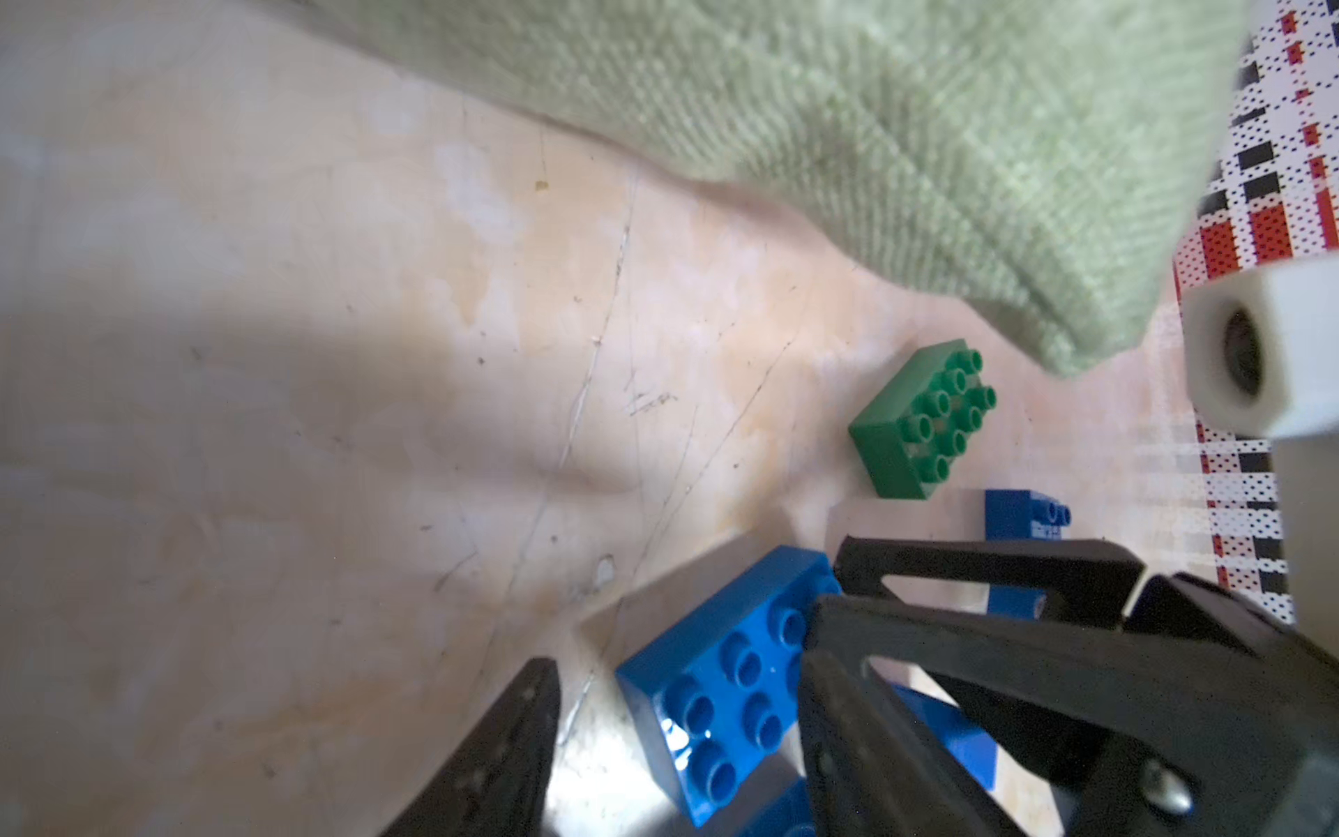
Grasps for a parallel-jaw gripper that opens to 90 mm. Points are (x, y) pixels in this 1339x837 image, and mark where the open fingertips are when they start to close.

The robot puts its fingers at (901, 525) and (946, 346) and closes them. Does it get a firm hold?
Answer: No

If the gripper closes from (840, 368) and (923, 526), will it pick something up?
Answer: No

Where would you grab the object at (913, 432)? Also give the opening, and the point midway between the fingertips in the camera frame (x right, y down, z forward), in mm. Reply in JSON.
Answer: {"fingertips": [[890, 319], [955, 476]], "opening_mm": 71, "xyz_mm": [103, -5, 196]}

